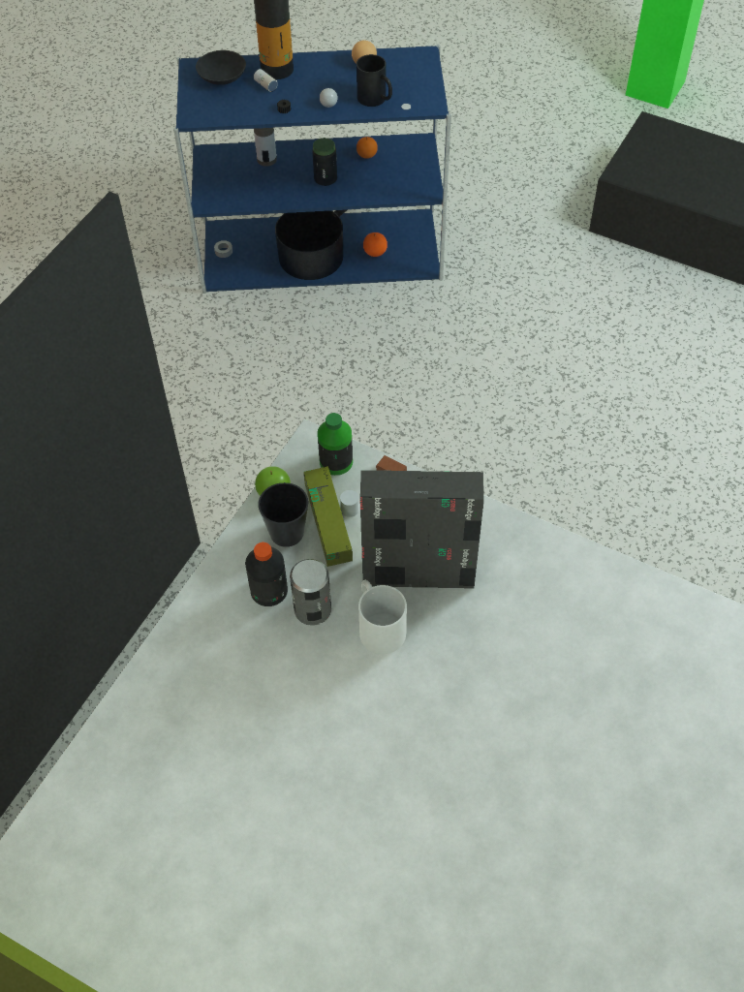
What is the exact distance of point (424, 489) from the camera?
1.96 meters

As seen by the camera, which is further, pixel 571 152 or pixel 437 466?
pixel 571 152

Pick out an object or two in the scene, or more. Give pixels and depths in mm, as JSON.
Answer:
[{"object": "cup", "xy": [286, 510], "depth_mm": 2246}, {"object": "cylinder", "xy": [350, 503], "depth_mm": 2240}]

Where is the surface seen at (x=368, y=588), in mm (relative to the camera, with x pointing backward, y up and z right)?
(-2084, -158, -6)

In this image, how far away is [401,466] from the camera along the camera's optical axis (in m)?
2.30

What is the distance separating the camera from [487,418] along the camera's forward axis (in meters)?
3.33

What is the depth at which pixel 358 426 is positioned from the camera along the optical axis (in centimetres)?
332.0

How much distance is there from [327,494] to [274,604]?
0.761ft

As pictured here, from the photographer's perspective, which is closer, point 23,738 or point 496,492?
point 23,738

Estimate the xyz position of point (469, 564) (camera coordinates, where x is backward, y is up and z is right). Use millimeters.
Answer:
(-2110, -118, 168)

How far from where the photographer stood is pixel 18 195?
3865mm

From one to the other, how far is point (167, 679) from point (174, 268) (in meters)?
1.89

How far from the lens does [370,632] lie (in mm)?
2052

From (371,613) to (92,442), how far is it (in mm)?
698

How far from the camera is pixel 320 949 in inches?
71.87

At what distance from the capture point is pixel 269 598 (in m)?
2.14

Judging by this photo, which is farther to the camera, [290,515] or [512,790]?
[290,515]

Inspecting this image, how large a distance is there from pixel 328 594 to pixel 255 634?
154 mm
